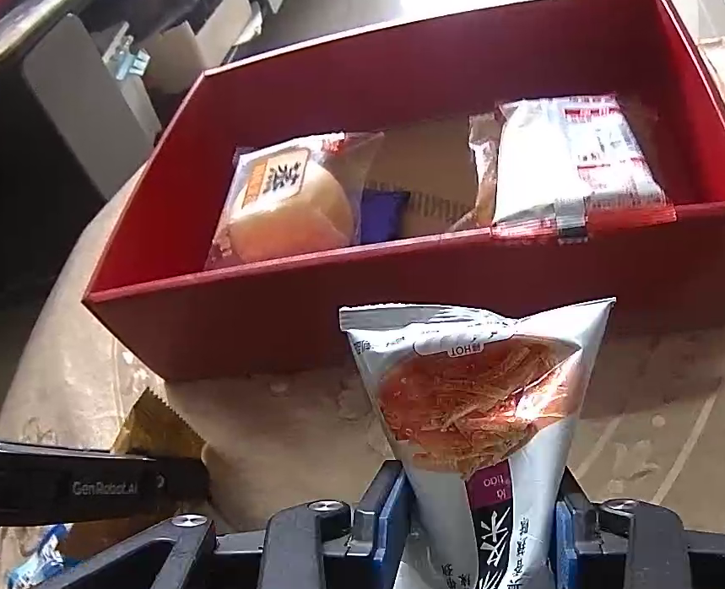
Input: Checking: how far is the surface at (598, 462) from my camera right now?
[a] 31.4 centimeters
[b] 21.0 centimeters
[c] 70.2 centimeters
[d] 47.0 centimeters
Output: b
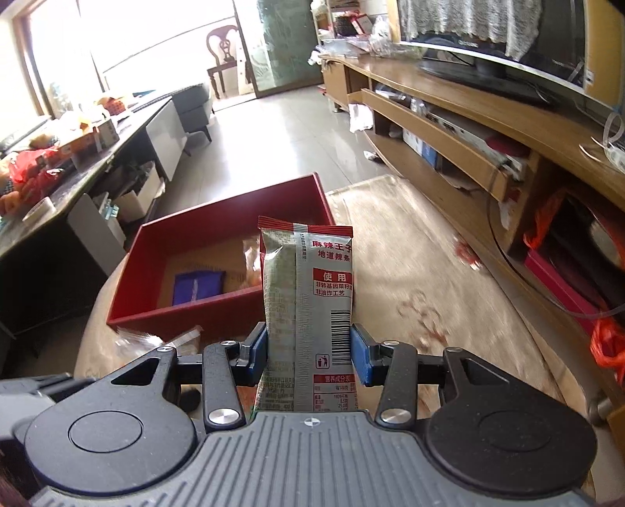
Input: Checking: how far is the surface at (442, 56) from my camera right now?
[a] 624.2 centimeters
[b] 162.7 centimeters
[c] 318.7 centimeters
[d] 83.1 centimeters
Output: d
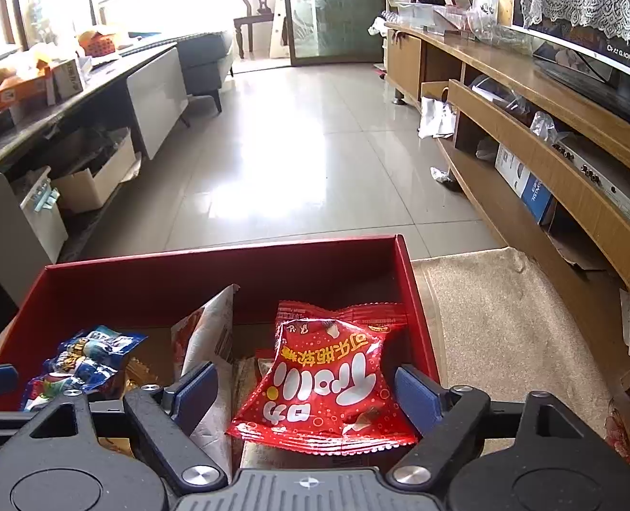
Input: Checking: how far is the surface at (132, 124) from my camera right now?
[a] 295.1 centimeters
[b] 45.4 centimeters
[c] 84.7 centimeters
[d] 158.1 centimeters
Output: c
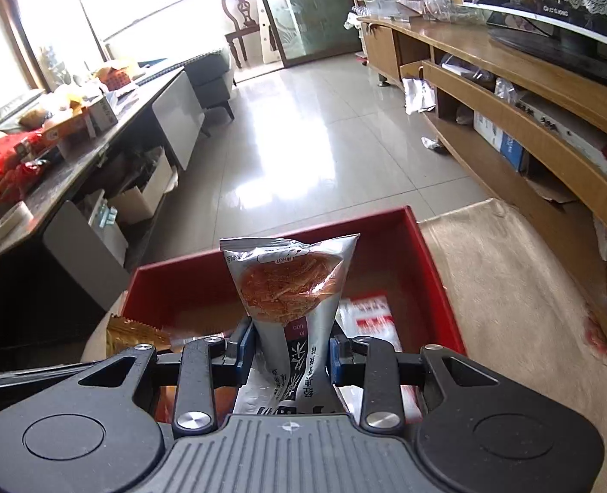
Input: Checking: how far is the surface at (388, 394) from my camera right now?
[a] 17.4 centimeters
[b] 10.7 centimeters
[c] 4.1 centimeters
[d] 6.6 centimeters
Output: d
